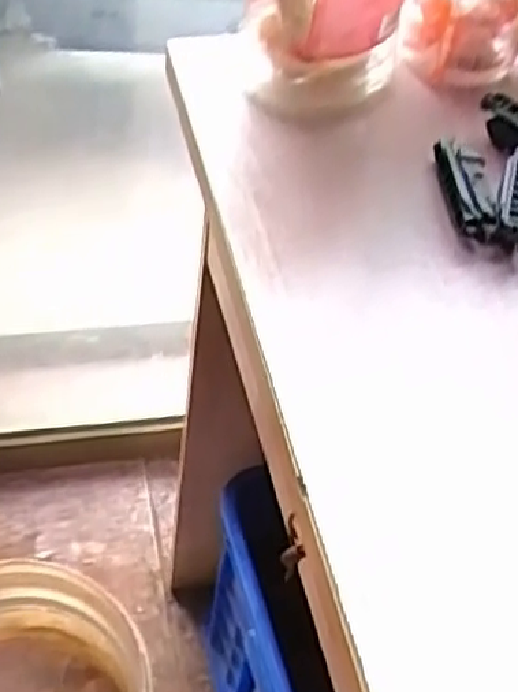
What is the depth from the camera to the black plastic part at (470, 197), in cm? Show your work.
Edges: (454, 140), (478, 242)
Physical span parallel to the image plane ~ 5.8 cm
Span in pixels = sqrt((478 - 454)**2 + (242 - 140)**2) = 105 px
Focal length ~ 940 px
Depth = focal length * physical span / span in pixels = 940 * 5.8 / 105 = 51.9 cm
